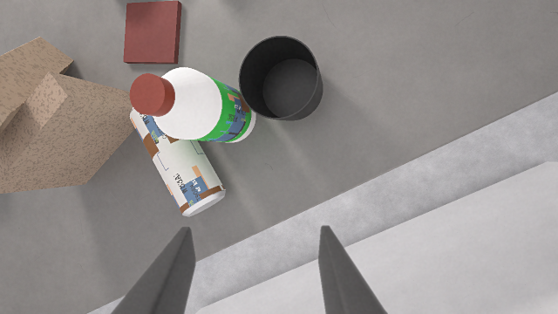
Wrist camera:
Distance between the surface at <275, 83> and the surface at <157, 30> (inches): 6.5 inches
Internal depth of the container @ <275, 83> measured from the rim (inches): 2.2 inches
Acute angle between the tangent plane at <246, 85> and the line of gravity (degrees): 3°
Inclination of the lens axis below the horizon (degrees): 74°
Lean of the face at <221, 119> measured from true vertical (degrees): 0°
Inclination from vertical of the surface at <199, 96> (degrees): 31°
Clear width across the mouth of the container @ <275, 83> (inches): 2.9 inches
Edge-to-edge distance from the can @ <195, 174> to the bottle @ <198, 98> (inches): 0.5 inches
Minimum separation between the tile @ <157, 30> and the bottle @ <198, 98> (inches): 2.6 inches
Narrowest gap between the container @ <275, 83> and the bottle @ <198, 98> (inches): 0.4 inches
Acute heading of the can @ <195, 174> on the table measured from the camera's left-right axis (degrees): 58°
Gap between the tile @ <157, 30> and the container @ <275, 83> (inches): 4.5 inches
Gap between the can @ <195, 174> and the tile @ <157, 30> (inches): 1.7 inches
